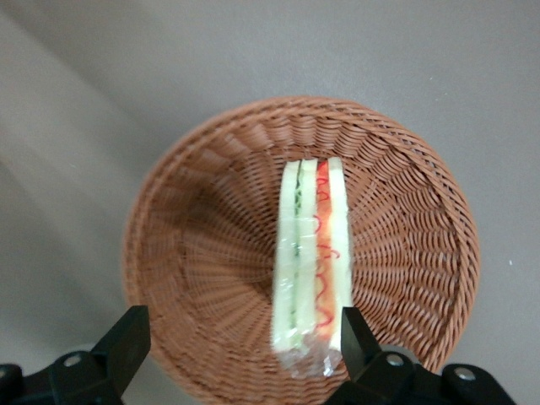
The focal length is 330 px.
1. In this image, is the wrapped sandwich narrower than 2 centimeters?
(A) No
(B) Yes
A
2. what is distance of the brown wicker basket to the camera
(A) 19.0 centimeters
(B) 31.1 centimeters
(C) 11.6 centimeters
B
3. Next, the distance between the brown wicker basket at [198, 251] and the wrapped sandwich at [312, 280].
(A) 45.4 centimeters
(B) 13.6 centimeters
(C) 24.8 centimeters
B
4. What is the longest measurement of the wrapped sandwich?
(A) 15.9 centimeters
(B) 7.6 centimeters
A
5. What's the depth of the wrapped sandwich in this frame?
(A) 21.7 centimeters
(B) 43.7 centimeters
A
